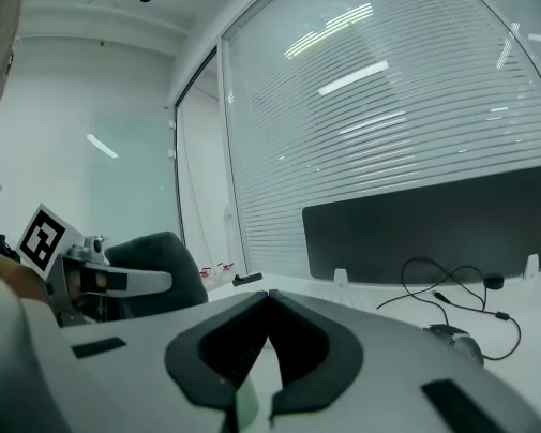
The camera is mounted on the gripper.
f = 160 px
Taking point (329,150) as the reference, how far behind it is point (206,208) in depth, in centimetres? roughly 143.7 cm
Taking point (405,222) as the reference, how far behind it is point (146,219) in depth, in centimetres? roughly 90.0 cm
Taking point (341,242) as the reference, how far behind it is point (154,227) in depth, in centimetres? roughly 83.1 cm
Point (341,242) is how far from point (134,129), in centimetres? roughly 191.5 cm
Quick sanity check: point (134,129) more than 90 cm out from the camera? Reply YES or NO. YES
